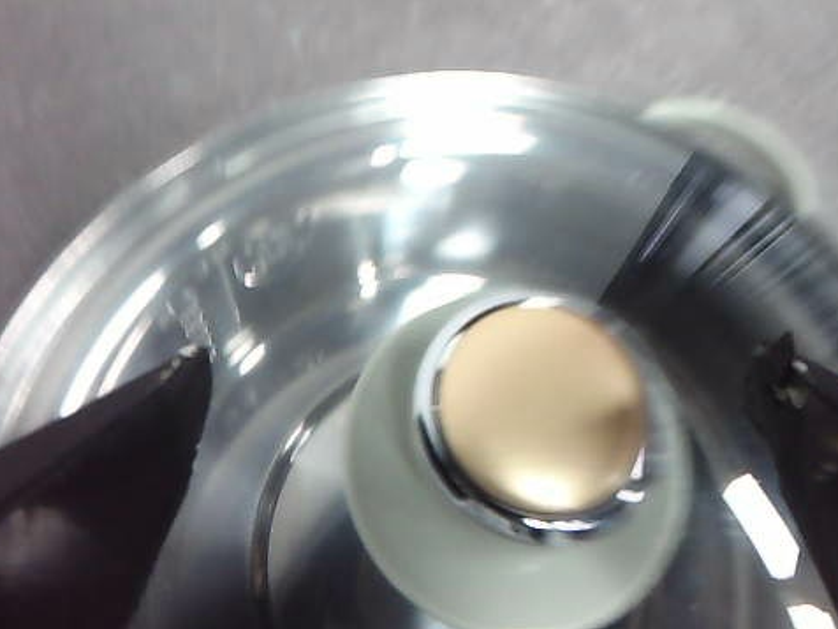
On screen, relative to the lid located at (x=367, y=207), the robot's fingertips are lower.
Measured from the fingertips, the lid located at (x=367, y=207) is 0.127 m away.
